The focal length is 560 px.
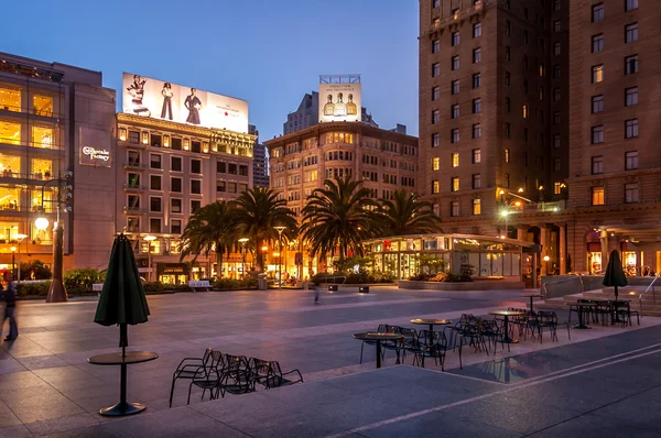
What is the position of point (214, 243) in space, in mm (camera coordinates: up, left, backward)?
(-2636, 12359, -60031)

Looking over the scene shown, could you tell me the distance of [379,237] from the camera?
56.6 m

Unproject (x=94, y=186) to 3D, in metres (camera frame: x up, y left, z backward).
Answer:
(3.88, 28.18, -67.31)

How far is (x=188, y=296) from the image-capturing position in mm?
35594

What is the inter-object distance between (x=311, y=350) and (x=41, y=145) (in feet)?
192

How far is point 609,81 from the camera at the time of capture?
56.7 meters

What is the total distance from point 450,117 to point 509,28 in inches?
516

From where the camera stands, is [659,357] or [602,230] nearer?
[659,357]

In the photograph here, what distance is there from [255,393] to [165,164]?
7406cm

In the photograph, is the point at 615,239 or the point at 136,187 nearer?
the point at 615,239

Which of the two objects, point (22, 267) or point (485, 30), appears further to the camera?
point (485, 30)

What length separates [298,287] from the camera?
158 ft

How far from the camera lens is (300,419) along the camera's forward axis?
7.64 m

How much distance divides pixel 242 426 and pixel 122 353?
115 inches

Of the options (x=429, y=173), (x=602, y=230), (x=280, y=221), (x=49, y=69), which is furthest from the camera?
(x=429, y=173)

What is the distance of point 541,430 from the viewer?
7.35 m

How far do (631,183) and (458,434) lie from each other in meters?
55.2

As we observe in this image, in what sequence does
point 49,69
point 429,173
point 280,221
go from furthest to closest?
point 429,173 > point 49,69 > point 280,221

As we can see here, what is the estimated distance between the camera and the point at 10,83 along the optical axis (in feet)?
198

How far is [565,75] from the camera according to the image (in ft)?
249

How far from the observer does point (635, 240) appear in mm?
41906

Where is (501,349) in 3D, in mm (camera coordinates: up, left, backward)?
(-3411, -4476, -14750)

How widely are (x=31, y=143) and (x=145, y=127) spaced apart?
58.8 ft
